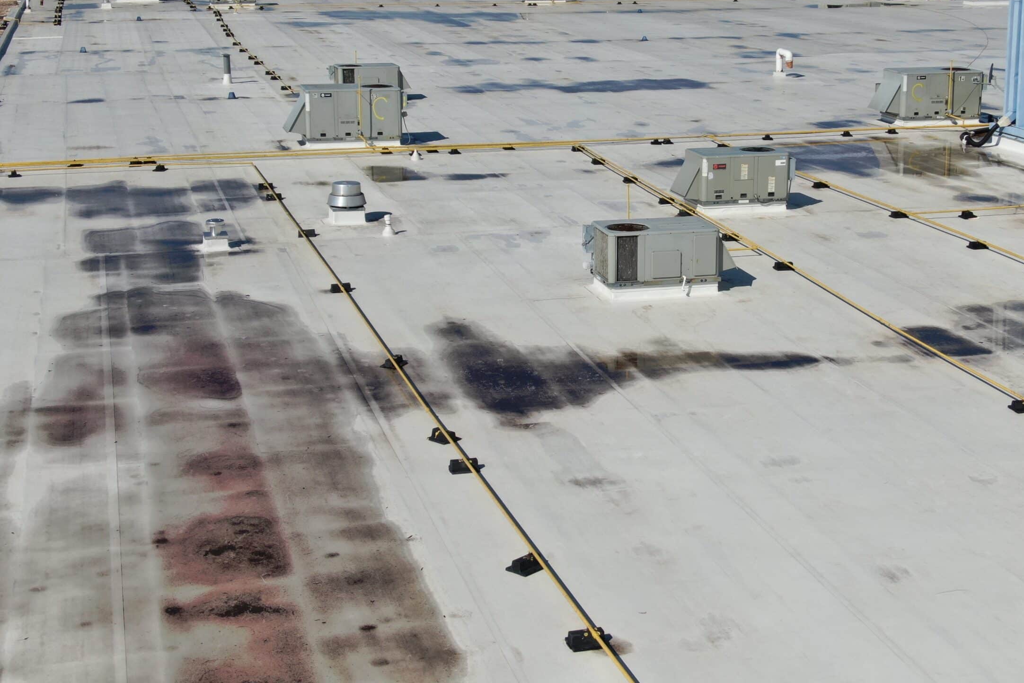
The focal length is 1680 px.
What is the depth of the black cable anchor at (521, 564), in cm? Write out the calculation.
Edge pixels: (506, 571), (536, 558)
Real span ≈ 31.1 cm
Apparent span = √((536 - 506)² + (571 - 558)²) = 33 px
Distance = focal length · real span / apparent span = 1680 · 31.1 / 33 = 1583.3 cm
